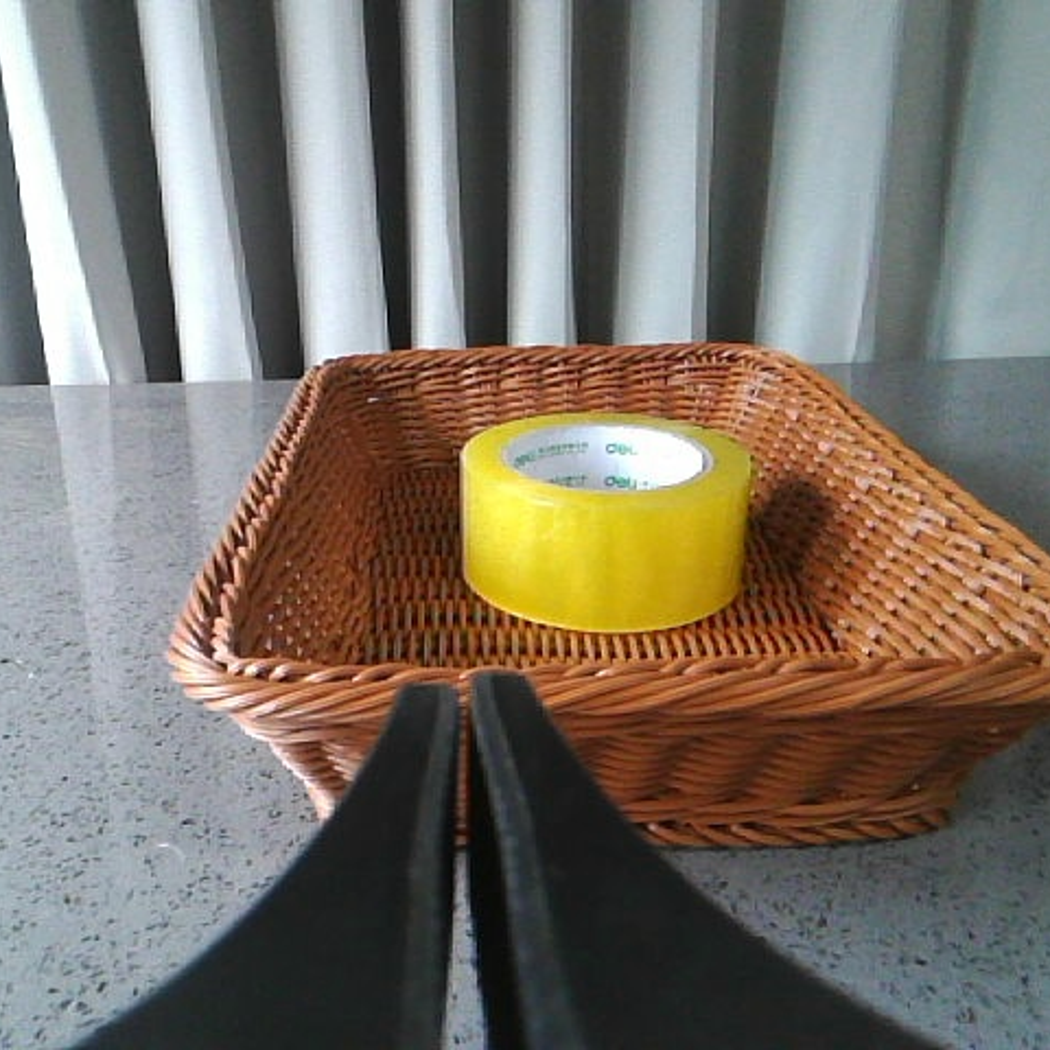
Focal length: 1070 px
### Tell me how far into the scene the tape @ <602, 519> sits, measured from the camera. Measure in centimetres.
around 37.2 centimetres

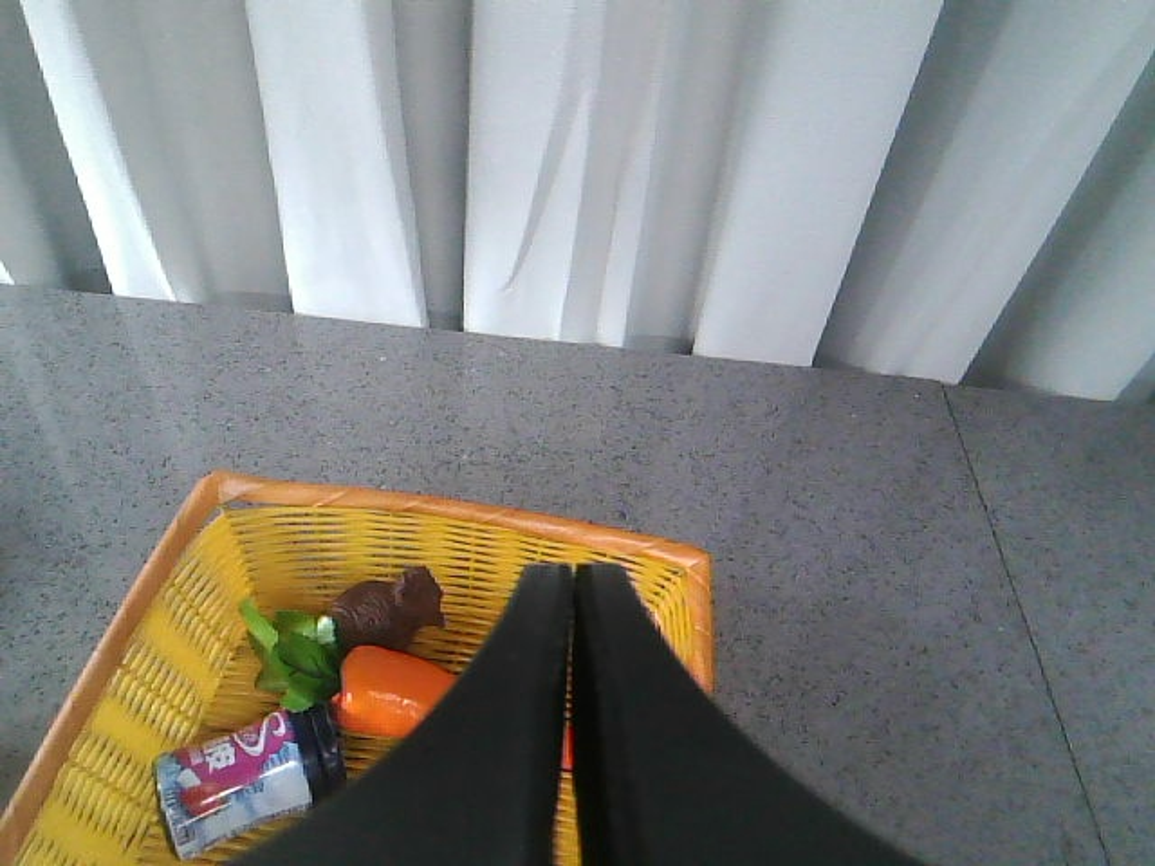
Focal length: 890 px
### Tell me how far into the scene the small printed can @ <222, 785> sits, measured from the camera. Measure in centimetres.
around 40.1 centimetres

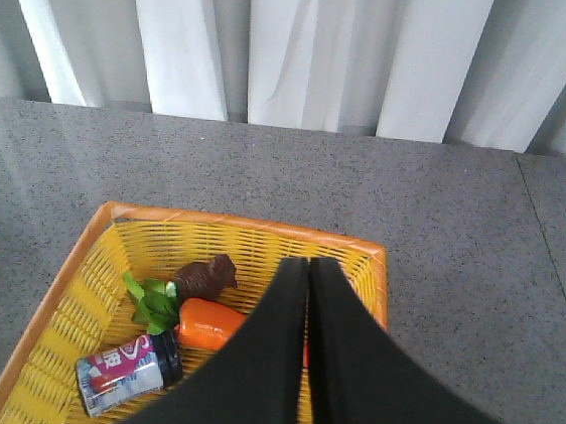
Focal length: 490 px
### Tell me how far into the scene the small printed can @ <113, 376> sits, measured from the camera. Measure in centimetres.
around 40.1 centimetres

